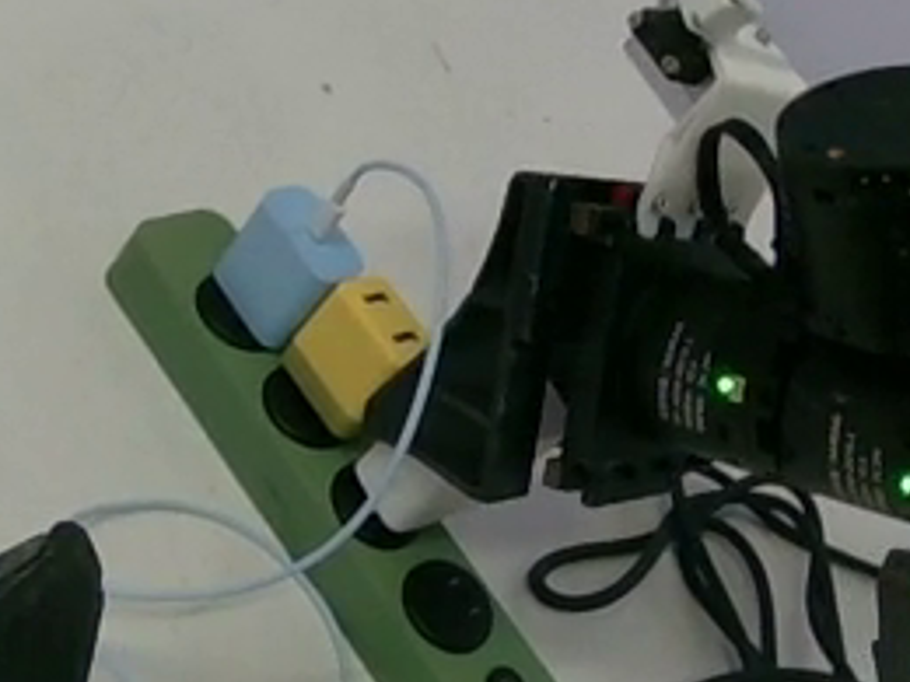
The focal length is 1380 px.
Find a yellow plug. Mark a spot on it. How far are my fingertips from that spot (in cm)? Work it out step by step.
Where the fingertips would meet: at (483, 574), depth ≈ 14.9 cm
Yellow plug: at (358, 334), depth ≈ 47.5 cm
Forward = object depth - fingertip depth = 47.5 - 14.9 = 32.6 cm
Right of the fingertips ≈ -5.6 cm
Down from the fingertips ≈ -4.4 cm
Total distance = √(forward² + right² + down²) = √(32.6² + (-5.6)² + (-4.4)²) = 33.4 cm
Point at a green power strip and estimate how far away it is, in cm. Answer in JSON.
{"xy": [428, 631], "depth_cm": 47.4}
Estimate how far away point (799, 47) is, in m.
0.962
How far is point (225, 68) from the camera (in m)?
0.635
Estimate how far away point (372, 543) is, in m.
0.484
